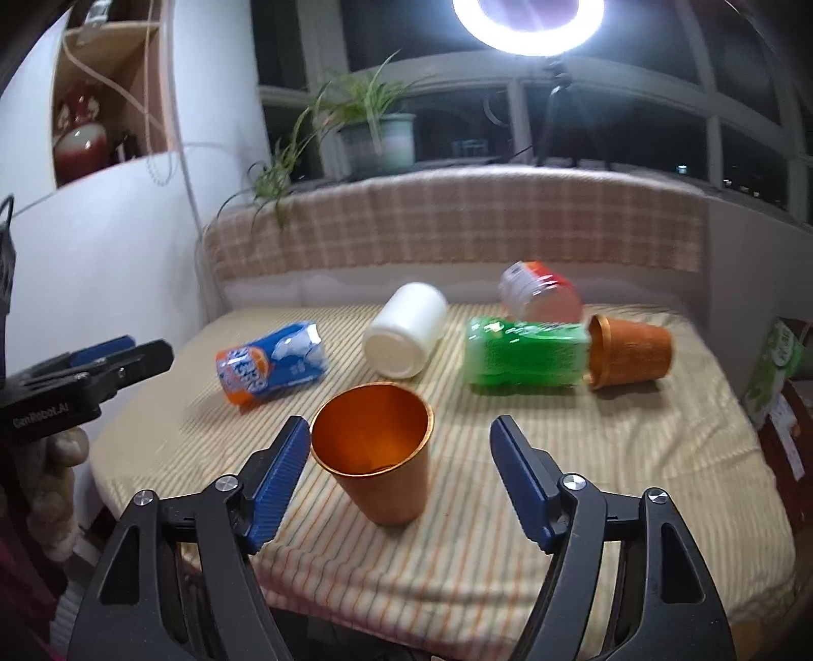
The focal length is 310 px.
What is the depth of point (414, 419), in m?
0.19
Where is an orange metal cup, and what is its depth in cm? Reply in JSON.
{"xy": [379, 458], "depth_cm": 21.2}
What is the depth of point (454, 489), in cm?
20.9
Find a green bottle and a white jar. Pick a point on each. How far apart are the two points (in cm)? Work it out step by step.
Green bottle: at (526, 356), depth: about 25.9 cm
White jar: at (407, 331), depth: about 29.5 cm
Offset across the image: about 10.7 cm
Depth offset = 29.5 - 25.9 = 3.6 cm
Distance = sqrt(offset across the image^2 + depth offset^2) = sqrt(10.7^2 + 3.6^2) = 11.3 cm
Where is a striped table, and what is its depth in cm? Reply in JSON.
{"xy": [483, 549], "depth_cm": 16.2}
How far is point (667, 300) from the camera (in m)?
0.36
